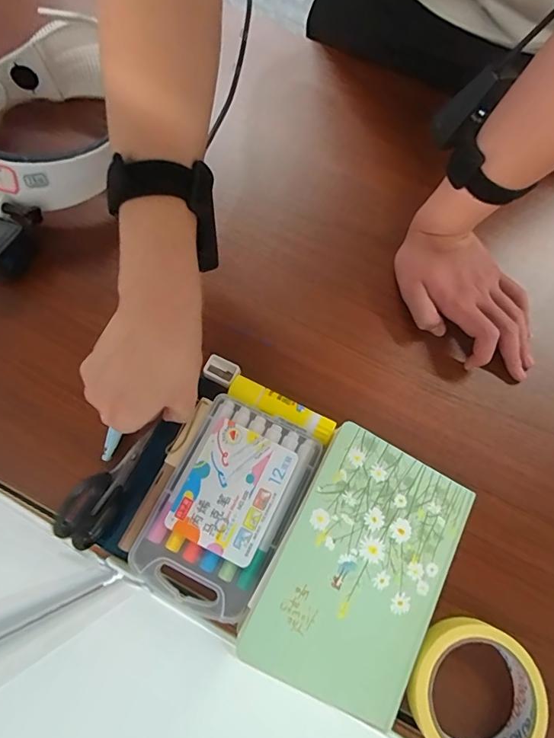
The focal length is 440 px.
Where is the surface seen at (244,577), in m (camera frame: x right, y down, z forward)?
(-0.025, 0.161, 0.336)

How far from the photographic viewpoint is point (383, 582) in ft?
1.10

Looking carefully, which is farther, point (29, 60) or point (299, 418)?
point (29, 60)

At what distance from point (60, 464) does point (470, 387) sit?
38.1cm

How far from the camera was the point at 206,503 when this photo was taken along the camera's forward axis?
0.35m

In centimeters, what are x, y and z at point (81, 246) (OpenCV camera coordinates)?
(-20.4, -12.7, 46.0)

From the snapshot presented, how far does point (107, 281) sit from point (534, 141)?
1.266 ft

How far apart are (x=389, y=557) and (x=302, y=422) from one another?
0.417 ft

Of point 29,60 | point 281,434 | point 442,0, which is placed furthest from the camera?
point 29,60

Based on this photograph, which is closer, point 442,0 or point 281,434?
point 281,434

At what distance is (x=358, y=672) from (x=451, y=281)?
333mm

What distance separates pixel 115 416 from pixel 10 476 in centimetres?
14.8

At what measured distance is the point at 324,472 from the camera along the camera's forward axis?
34.3 cm

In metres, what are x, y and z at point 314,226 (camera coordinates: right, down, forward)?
(0.039, -0.149, 0.461)

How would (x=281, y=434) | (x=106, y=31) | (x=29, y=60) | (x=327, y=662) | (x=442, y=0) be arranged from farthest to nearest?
(x=29, y=60) → (x=442, y=0) → (x=281, y=434) → (x=327, y=662) → (x=106, y=31)

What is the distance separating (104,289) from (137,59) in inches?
8.85

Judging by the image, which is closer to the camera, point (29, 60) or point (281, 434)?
point (281, 434)

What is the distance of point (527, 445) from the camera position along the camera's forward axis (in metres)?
0.40

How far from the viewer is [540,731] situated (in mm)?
311

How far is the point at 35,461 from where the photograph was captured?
384 mm

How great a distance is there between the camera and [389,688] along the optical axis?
0.32 meters

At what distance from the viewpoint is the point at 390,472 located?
355 millimetres

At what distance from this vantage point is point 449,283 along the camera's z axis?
1.341ft
